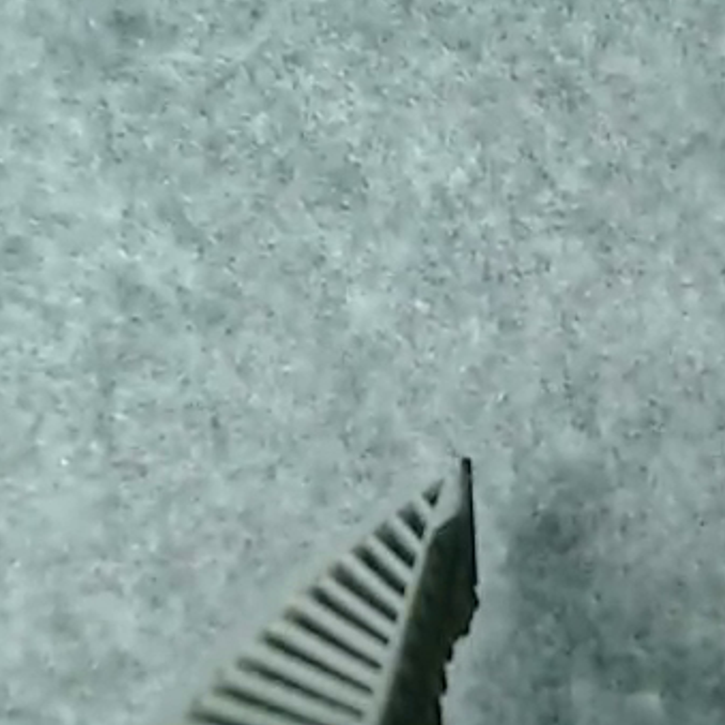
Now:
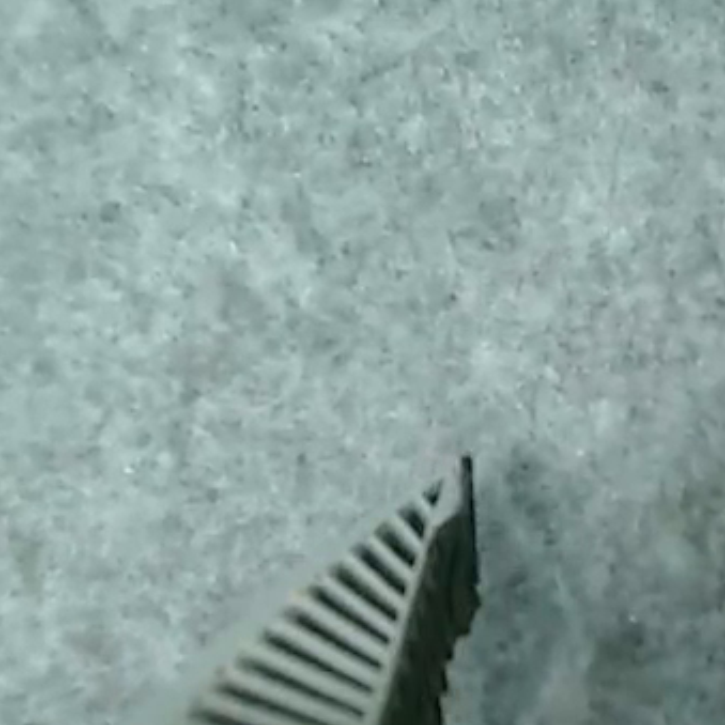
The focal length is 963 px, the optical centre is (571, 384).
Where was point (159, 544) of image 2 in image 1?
[102, 522]
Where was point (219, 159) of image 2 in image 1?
[97, 182]
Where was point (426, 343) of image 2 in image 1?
[306, 301]
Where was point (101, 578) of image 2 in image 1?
[56, 563]
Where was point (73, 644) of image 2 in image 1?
[41, 628]
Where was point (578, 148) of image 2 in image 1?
[405, 111]
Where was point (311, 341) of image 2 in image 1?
[204, 319]
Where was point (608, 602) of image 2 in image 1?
[519, 498]
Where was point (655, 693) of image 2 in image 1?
[582, 574]
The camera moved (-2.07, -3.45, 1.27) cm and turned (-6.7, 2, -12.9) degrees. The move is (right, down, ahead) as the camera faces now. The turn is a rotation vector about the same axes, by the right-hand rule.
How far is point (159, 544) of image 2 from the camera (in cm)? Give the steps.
In image 1: (102, 522)
Lens distortion: small
Without the rotation = (102, 522) rotated by (6.7, -2, 12.9) degrees = (55, 298)
Parallax in y = 298 - 544 = -246 px
Pixels from centre = 298 - 384 = -86 px
Depth = (focal length × move down - pixels from centre × move ahead) / parallax = (963 × (-3.45) - (-86) × 1.27) / (-246) = (-3322.35 - (-109.22)) / (-246) = -3213.13 / (-246) = 13.1 cm
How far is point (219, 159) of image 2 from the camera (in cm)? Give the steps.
In image 1: (97, 182)
Lens distortion: small
Without the rotation = (97, 182) rotated by (6.7, -2, 12.9) degrees = (109, -55)
Parallax in y = -55 - 159 = -214 px
Pixels from centre = -55 - 384 = -439 px
Depth = (focal length × move down - pixels from centre × move ahead) / parallax = (963 × (-3.45) - (-439) × 1.27) / (-214) = (-3322.35 - (-557.53)) / (-214) = -2764.82 / (-214) = 12.9 cm
